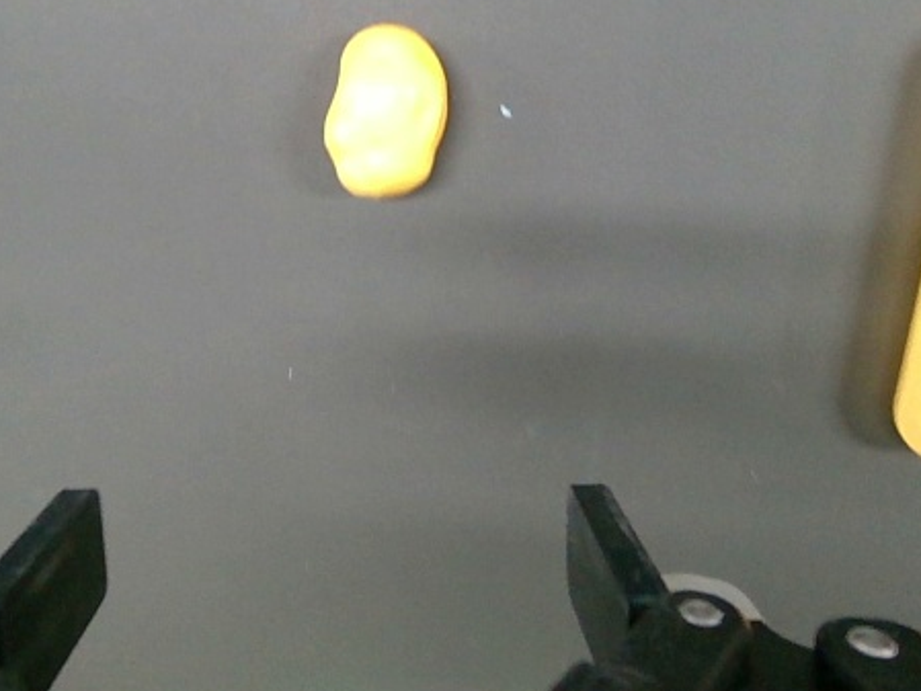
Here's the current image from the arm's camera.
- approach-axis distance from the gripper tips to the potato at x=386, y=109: 27 centimetres
